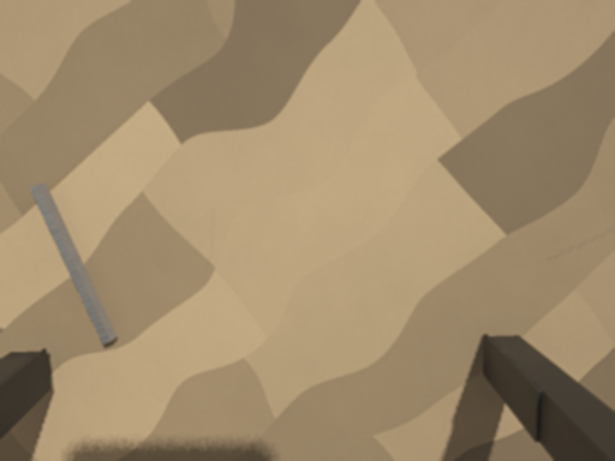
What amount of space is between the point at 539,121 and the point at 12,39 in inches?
4.72

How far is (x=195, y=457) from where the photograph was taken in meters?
0.135

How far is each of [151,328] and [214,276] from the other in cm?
2.0

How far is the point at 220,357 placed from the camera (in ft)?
0.430

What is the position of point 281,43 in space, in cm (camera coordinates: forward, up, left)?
(12.1, 4.2, 0.6)

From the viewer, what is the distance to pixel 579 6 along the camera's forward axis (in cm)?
11.9

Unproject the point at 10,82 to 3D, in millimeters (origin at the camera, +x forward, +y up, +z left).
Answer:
(123, 34, 67)

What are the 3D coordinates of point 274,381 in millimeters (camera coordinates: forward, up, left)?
(132, -37, 8)

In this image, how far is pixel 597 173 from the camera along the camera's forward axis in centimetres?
12.3

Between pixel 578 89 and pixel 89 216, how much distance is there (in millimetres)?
115

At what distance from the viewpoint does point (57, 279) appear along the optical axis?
0.129 meters

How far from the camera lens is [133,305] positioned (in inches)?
5.10

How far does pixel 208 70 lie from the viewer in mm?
122

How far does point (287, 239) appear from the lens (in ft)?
0.416

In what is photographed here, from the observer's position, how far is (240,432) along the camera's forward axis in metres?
0.134
